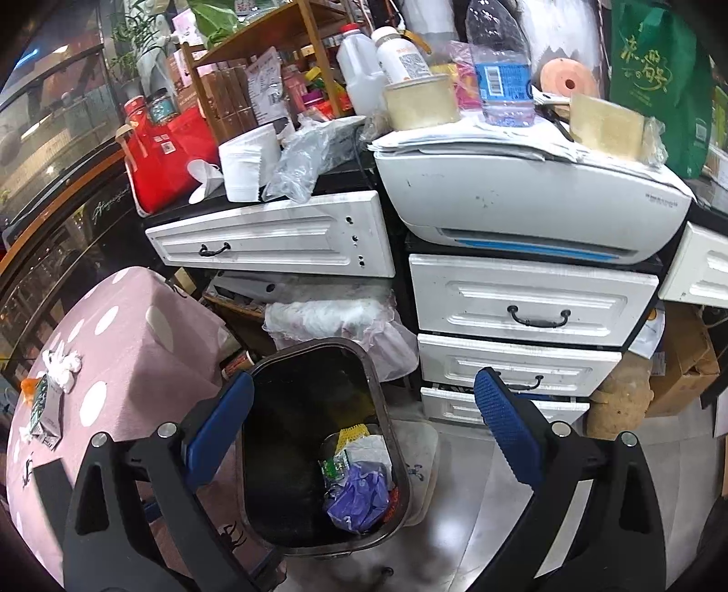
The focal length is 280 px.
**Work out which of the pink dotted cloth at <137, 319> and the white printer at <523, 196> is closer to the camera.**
the white printer

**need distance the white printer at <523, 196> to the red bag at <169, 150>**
75.5cm

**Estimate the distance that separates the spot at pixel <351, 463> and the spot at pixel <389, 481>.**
8.5cm

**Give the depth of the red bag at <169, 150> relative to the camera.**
50.4cm

